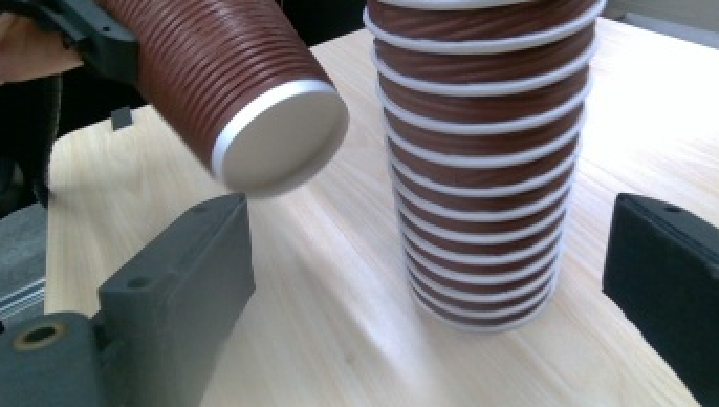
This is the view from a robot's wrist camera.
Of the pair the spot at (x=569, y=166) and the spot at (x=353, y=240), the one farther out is the spot at (x=353, y=240).
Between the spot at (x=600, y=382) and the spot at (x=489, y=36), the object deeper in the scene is the spot at (x=600, y=382).
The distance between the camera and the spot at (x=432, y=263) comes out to 222mm.
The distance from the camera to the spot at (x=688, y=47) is 426mm.
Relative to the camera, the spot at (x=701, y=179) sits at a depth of 293mm.
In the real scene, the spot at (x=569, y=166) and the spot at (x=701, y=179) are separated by 182mm, point to point.
